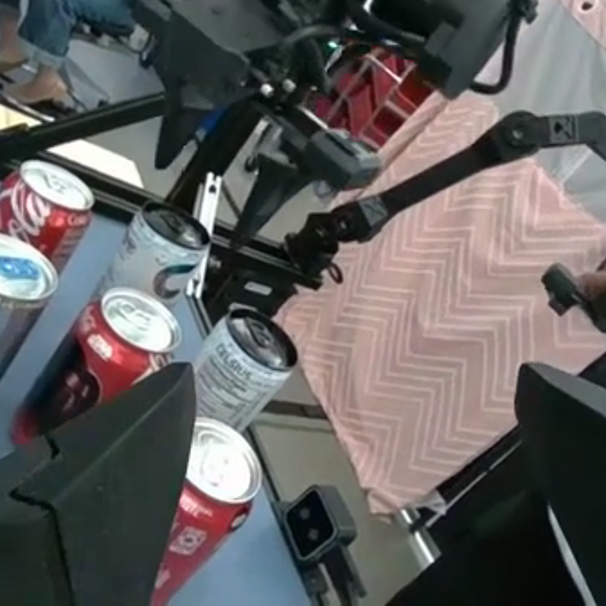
What is the fingertip distance to the silver can at <249, 356> in m? Answer in a sentence. The separation between the fingertips and the silver can at <249, 356> measures 0.23 metres.
What is the fingertip distance to the black-topped can at <160, 256> in m? Answer in a sentence. The separation between the fingertips and the black-topped can at <160, 256> measures 0.30 metres.
